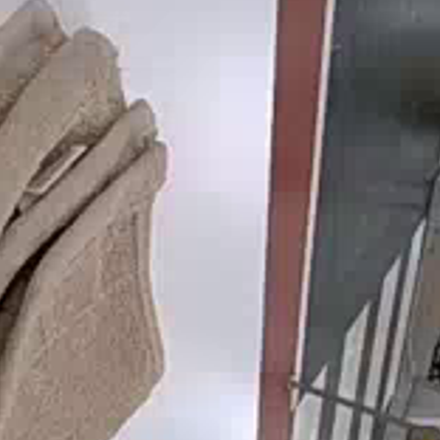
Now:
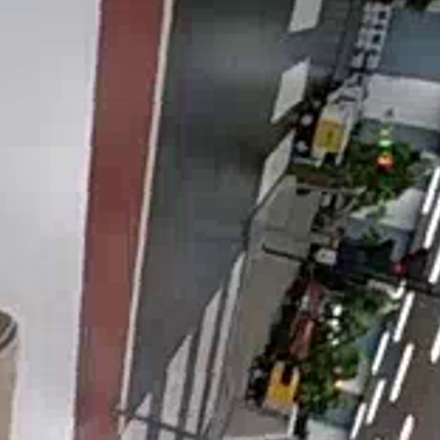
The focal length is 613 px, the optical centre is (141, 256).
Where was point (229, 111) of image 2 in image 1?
[407, 58]
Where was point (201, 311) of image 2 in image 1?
[379, 281]
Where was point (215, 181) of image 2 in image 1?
[390, 141]
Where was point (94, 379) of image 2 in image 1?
[265, 349]
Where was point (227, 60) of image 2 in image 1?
out of view
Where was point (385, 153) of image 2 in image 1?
out of view
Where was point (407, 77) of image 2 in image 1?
out of view
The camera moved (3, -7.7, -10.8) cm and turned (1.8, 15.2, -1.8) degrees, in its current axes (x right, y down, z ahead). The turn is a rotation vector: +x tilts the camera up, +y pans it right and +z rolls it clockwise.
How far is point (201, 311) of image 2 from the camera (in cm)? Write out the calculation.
Match in image 1: (379, 281)
Lens distortion: small
Without the rotation = (379, 281) rotated by (-1.8, -15.2, 1.8) degrees = (205, 303)
Shift in y = 303 - 311 = -8 px, too small to triangulate
Depth by eye: about 540.4 cm
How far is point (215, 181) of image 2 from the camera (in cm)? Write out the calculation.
Match in image 1: (390, 141)
Lens distortion: small
Without the rotation = (390, 141) rotated by (-1.8, -15.2, 1.8) degrees = (217, 173)
Shift in y = 173 - 181 = -8 px, too small to triangulate
Depth by eye: about 479.9 cm
